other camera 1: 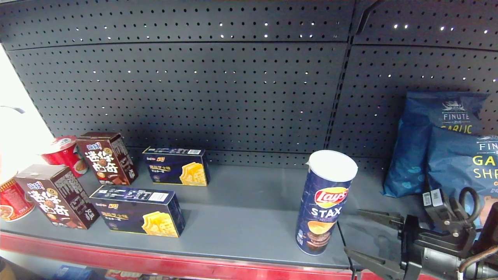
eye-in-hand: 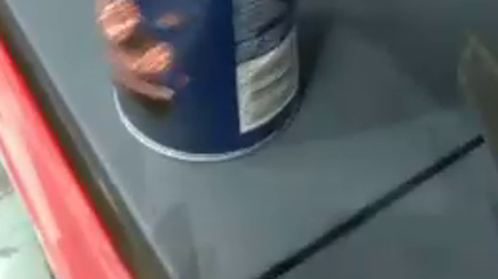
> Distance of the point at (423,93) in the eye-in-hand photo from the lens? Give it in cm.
roughly 24.0 cm
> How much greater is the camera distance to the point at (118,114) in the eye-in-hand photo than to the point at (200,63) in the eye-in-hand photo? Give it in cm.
roughly 5.4 cm
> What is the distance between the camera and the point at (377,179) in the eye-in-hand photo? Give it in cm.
roughly 21.8 cm
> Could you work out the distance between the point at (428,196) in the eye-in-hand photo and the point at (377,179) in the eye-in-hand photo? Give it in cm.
roughly 1.7 cm
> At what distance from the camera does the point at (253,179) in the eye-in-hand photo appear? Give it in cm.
roughly 21.7 cm
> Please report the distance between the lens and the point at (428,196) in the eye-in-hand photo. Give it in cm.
roughly 21.5 cm
